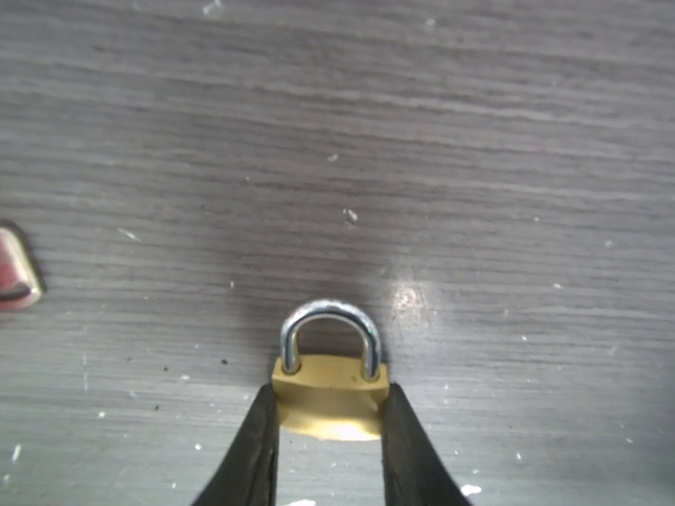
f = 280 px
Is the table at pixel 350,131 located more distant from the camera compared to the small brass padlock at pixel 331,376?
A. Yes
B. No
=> B
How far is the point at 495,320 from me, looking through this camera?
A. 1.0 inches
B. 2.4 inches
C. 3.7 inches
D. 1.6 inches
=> C
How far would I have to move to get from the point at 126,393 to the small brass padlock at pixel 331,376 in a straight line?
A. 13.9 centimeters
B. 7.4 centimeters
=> B
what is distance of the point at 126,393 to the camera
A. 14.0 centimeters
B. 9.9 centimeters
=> B
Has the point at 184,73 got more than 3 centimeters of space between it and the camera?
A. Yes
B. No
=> A
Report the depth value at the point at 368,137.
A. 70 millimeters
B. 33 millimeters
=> A
